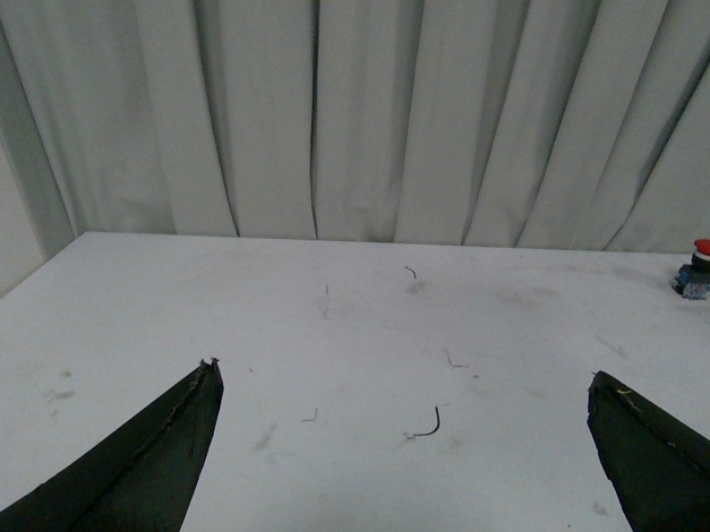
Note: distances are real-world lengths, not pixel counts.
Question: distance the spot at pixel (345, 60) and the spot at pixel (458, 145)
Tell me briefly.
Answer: My estimate is 180 millimetres.

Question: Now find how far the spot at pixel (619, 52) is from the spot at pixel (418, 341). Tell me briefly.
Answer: About 409 millimetres.

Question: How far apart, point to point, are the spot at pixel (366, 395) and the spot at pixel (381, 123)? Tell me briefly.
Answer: Roughly 346 millimetres in a straight line.

